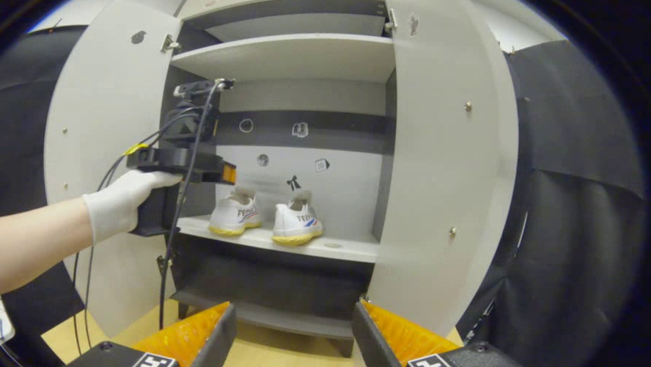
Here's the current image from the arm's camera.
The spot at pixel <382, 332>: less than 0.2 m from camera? yes
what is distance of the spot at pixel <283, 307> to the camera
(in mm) 464 mm
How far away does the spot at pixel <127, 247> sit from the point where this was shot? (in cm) 31.6 cm
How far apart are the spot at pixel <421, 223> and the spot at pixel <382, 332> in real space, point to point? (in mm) 144 mm
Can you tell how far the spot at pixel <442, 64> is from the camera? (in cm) 17.1 cm
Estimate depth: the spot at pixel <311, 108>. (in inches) 25.1 in
